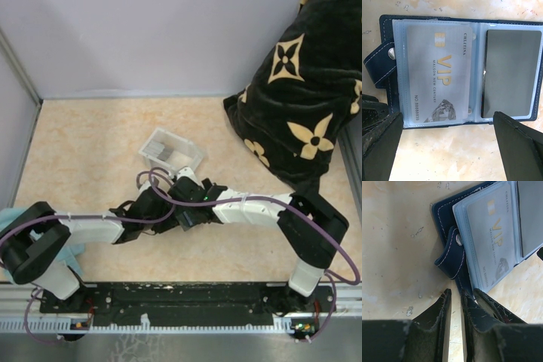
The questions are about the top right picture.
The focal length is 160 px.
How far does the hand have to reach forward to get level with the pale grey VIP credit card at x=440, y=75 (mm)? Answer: 22
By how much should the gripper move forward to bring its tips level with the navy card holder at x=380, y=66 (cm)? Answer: 1.9
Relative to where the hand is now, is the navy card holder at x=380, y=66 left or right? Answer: left
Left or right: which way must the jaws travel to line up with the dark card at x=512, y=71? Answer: right
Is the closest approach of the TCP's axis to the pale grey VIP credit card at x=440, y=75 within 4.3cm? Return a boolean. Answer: true
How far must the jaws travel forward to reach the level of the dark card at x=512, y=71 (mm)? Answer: 41
